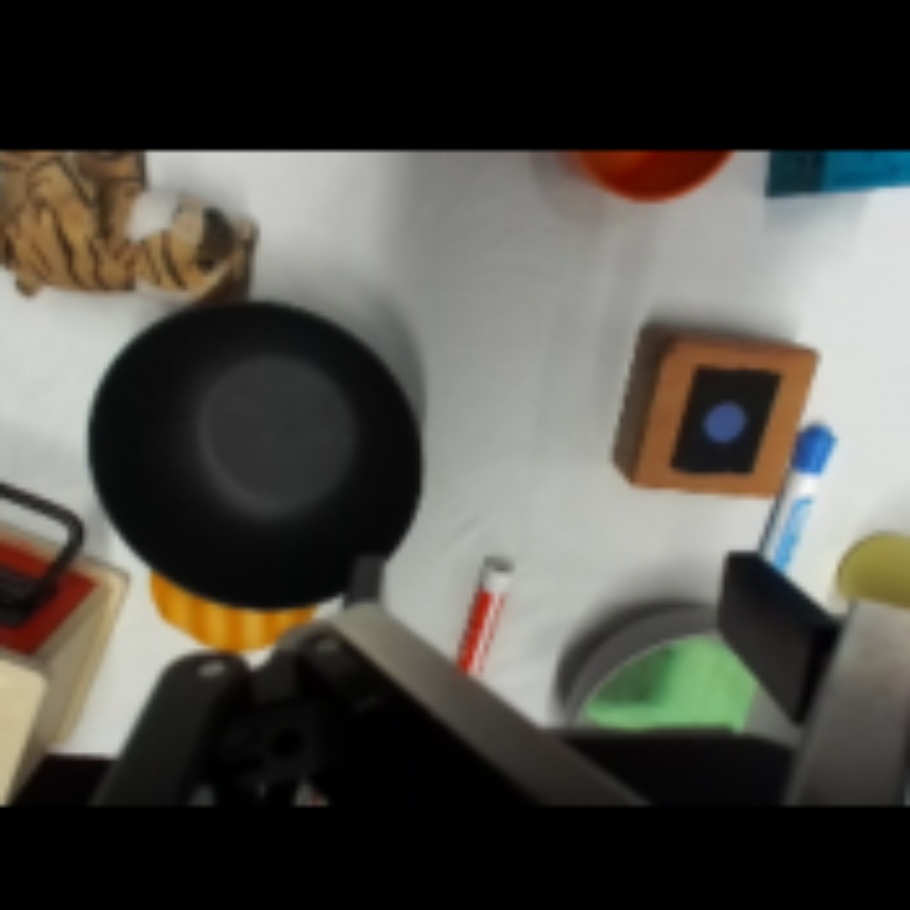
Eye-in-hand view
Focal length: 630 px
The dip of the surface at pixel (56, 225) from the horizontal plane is 22°.
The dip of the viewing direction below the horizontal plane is 72°.
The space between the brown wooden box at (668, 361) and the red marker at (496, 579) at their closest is 3.8 inches.
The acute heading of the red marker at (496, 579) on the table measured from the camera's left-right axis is 79°.
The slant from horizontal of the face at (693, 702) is 3°.
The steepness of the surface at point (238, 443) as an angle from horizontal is 2°.
